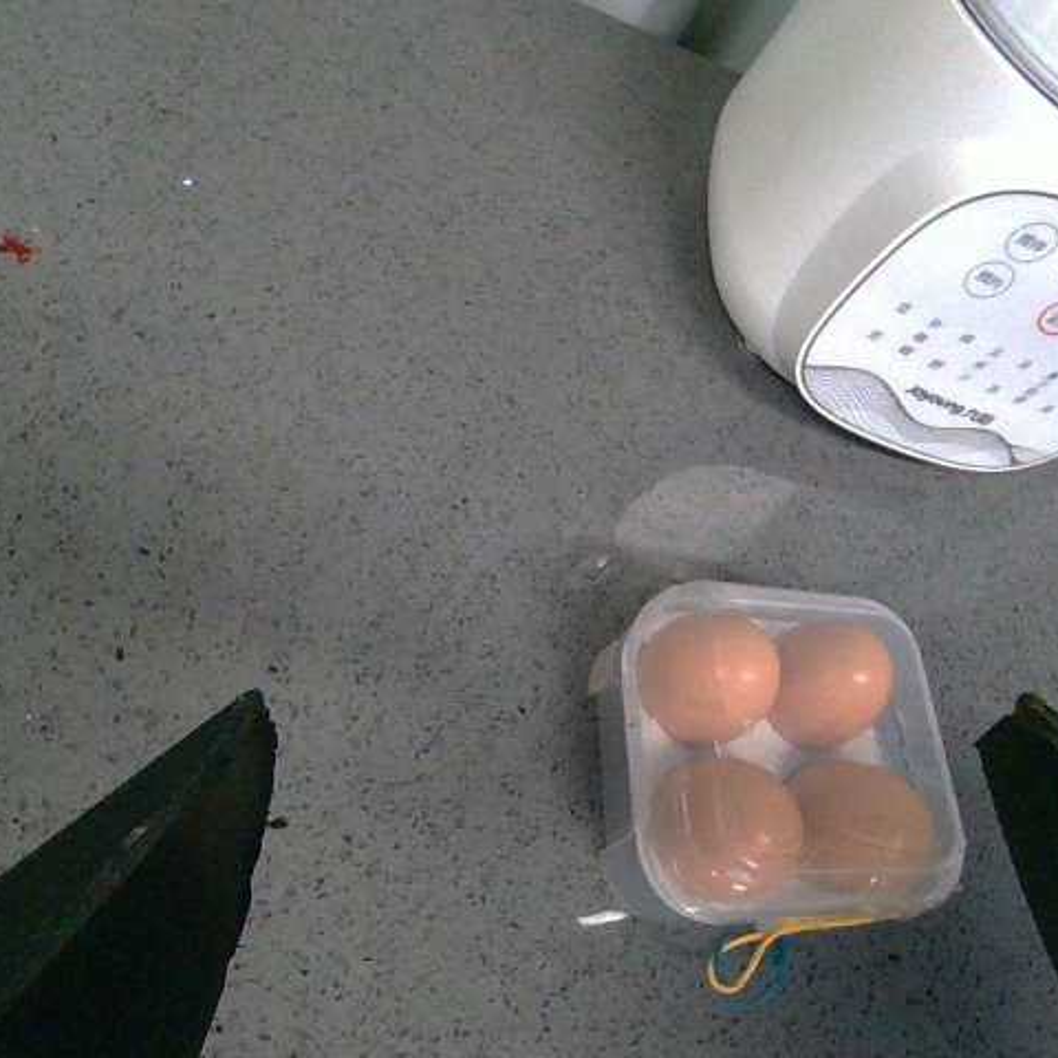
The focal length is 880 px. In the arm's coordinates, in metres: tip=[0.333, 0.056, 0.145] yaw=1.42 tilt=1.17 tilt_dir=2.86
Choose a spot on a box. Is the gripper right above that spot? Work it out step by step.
Box: pixel (620, 730)
Where the gripper would land: (365, 986)
Gap right in the picture ~ 0.066 m
Gap up in the picture ~ 0.074 m
Picture right, in the arm's axes = (cos(yaw), sin(yaw)) = (cos(1.42), sin(1.42)) = (0.150, 0.989)
Picture up, in the arm's axes = (-sin(yaw), cos(yaw)) = (-0.989, 0.150)
Move = gap right * picture right + gap up * picture up = 0.066 * (0.150, 0.989) + 0.074 * (-0.989, 0.150) = (-0.063, 0.076) m
New position = tip + move = (0.333, 0.056) + (-0.063, 0.076) = (0.270, 0.132) m
Distance to move = sqrt((-0.063)**2 + 0.076**2) = 0.099 m
Lined up (within 0.02 m)? 0.099 >= 0.02, so no
